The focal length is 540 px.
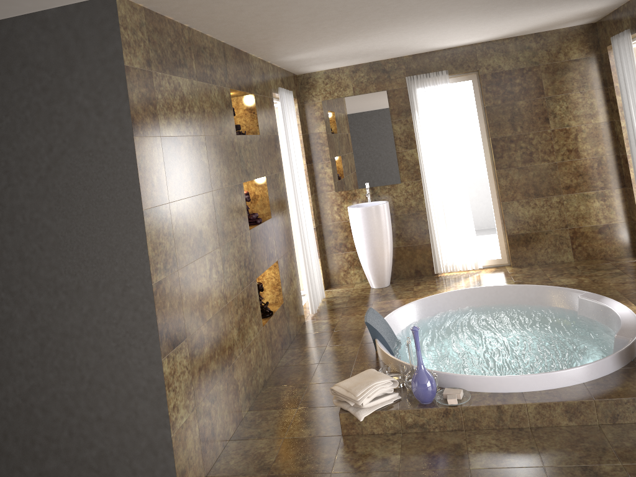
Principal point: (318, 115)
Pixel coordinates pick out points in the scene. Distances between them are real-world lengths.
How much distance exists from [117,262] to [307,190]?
143 inches

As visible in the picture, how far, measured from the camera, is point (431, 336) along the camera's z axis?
13.2ft

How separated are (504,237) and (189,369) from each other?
4232 mm

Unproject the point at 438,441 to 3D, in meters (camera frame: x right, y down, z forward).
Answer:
(0.63, 1.70, 2.79)

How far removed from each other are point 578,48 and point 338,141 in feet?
9.25

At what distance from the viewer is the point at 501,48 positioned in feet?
19.5

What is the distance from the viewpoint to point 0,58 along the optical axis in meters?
2.78

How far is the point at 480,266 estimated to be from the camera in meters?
5.92

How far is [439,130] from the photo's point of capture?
19.8ft

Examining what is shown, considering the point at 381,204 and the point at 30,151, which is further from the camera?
the point at 381,204

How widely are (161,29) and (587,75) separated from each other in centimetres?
465

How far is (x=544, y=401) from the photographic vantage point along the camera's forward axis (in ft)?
9.17

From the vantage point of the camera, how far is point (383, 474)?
2.59 metres

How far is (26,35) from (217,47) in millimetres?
1397

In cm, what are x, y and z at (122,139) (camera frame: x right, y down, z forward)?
(-96, 12, 263)

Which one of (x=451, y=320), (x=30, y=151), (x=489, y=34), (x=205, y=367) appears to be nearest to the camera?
(x=30, y=151)

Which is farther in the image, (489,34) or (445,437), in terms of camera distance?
(489,34)

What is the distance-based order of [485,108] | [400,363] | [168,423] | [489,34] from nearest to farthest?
[168,423], [400,363], [489,34], [485,108]

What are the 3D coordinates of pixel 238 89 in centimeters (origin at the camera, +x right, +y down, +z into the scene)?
(-63, -21, 425)

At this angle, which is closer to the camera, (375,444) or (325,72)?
(375,444)

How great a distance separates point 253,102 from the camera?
463 centimetres

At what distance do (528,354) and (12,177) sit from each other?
3.25 meters

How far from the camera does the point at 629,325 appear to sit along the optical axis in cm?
339
